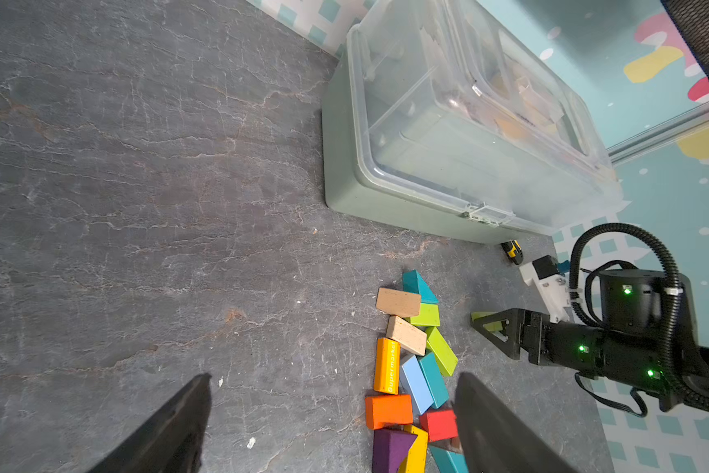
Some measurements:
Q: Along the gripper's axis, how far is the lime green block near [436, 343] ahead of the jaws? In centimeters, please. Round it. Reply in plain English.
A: In the pointing direction, the distance still to close between the jaws and the lime green block near [436, 343] is 23cm.
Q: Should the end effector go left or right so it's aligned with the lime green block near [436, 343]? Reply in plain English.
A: The side of the gripper that the lime green block near [436, 343] is on is the right.
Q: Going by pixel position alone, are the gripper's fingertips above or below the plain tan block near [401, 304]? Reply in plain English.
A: The gripper's fingertips appear below the plain tan block near [401, 304] in the image.
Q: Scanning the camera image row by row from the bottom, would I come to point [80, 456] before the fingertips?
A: Yep.
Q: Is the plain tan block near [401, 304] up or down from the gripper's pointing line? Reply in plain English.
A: In the gripper's frame, pointing straight at the plain tan block near [401, 304] requires the gripper to move down.
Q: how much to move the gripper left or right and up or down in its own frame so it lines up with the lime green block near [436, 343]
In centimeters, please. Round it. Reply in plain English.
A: To center the lime green block near [436, 343] on the tool axis, the gripper moves 15cm to the right and 22cm down.
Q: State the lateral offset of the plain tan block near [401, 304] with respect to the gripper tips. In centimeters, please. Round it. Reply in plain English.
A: Laterally, the plain tan block near [401, 304] lies away from the gripper tips by 9cm to the right.
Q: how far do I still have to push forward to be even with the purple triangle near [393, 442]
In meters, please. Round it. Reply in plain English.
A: The forward distance from the fingertips along the gripper's pointing direction to the purple triangle near [393, 442] is 0.11m.
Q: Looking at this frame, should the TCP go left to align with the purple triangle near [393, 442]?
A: Nope
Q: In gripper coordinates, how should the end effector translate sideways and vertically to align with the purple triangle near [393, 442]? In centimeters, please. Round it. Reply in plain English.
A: To center the purple triangle near [393, 442] on the tool axis, the gripper moves 7cm to the right and 23cm down.
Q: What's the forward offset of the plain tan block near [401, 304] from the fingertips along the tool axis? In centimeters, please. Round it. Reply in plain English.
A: Along the tool axis, the plain tan block near [401, 304] sits beyond the tool tip by 23cm.
